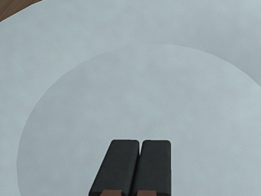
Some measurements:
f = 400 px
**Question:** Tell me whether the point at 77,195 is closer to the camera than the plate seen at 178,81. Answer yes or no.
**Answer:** Yes.

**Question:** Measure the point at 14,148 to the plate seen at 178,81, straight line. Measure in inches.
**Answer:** Roughly 3.8 inches.

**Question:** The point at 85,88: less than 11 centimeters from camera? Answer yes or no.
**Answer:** No.

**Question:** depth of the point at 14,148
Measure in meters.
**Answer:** Roughly 0.210 meters.

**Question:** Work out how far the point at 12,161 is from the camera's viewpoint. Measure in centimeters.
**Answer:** Roughly 20.5 centimeters.

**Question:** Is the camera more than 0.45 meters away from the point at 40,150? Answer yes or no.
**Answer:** No.

